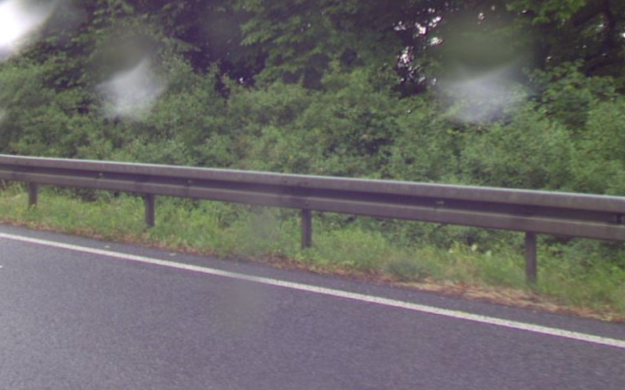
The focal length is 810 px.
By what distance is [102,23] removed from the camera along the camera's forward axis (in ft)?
50.3

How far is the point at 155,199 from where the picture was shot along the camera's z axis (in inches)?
343

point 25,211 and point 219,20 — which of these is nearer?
point 25,211

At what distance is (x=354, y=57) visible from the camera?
12.1 metres

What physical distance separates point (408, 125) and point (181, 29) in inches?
197

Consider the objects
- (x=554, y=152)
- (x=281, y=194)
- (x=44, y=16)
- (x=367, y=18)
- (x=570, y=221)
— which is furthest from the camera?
(x=44, y=16)

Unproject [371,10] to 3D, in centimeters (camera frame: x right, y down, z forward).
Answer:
(88, -271, 1223)

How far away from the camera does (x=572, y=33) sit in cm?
1055

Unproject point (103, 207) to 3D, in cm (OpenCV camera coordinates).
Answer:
(-262, 18, 998)

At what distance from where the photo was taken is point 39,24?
14.1 m

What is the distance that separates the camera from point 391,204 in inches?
275

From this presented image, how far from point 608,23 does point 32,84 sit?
27.9 feet

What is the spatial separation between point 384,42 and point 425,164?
3.56 meters

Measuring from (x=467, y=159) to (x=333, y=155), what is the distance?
1.87m

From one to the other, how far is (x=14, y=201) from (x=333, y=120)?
465 cm

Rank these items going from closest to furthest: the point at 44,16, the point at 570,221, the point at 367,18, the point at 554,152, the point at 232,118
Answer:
the point at 570,221
the point at 554,152
the point at 232,118
the point at 367,18
the point at 44,16

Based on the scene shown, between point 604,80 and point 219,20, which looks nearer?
point 604,80

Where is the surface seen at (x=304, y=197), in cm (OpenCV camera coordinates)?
(-9, 1, 740)

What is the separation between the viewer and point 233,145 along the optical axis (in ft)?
36.3

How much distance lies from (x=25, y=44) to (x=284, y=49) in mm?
5523

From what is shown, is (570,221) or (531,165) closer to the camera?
(570,221)

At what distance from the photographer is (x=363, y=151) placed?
1021 centimetres

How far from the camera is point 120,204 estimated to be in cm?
1028
